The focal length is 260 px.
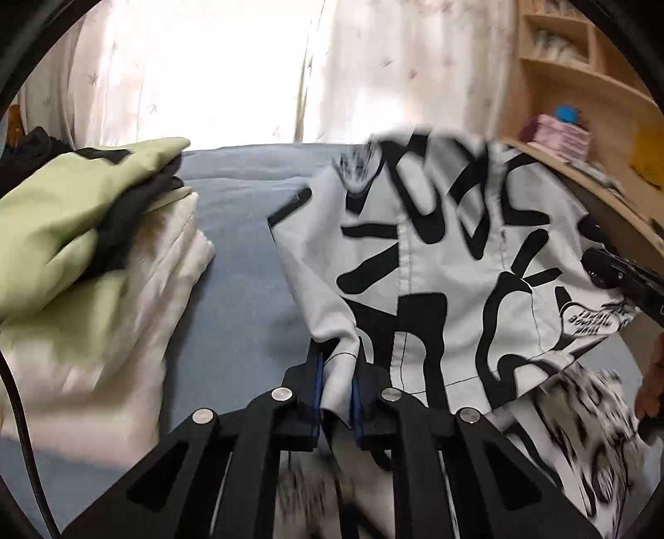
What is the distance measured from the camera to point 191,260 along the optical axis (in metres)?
0.221

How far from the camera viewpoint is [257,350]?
0.199m

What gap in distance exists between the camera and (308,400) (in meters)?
0.077

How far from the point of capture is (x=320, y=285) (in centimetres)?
12.2

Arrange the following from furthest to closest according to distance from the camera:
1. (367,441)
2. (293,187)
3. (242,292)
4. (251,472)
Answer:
1. (293,187)
2. (242,292)
3. (367,441)
4. (251,472)

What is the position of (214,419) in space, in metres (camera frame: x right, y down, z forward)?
(-0.034, 0.041, 0.062)

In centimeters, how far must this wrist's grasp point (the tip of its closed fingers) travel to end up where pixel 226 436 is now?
7.7

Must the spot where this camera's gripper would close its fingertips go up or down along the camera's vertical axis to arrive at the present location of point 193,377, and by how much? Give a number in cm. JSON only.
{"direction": "down", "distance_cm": 4.0}

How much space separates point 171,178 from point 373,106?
957mm

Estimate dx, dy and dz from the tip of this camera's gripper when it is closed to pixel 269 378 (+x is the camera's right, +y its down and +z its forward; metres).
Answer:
(-0.046, 0.039, 0.051)

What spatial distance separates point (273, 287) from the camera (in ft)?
0.840

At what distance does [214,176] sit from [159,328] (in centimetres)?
43.3

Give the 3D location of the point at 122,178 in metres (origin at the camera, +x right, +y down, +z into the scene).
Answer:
(-0.134, -0.066, 0.114)

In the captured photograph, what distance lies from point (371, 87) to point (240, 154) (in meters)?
0.596

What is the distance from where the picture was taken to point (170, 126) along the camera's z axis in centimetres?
66.1

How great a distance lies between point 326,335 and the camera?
0.350 ft

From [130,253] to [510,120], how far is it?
4.709 feet

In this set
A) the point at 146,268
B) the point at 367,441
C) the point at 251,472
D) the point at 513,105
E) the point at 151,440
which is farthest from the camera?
the point at 513,105

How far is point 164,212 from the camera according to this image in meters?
0.173

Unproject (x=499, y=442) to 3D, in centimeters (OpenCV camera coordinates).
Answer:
(4.6, 4.4, 4.8)

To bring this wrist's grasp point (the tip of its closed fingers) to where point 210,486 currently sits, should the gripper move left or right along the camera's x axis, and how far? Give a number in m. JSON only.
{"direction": "left", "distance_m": 0.031}

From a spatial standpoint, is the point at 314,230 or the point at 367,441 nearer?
the point at 367,441

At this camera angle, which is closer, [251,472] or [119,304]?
[251,472]

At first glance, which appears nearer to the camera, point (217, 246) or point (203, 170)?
point (217, 246)

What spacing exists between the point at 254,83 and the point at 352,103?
38.3 centimetres

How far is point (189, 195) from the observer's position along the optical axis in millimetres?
204

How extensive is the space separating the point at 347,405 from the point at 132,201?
0.563 feet
